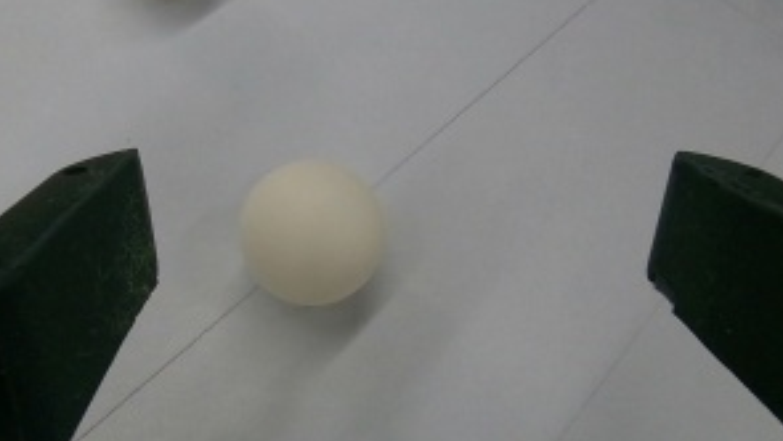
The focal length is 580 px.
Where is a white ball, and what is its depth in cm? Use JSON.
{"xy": [314, 229], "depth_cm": 14.4}
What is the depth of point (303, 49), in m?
0.218
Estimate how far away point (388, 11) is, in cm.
23.1
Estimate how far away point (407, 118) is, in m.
0.207
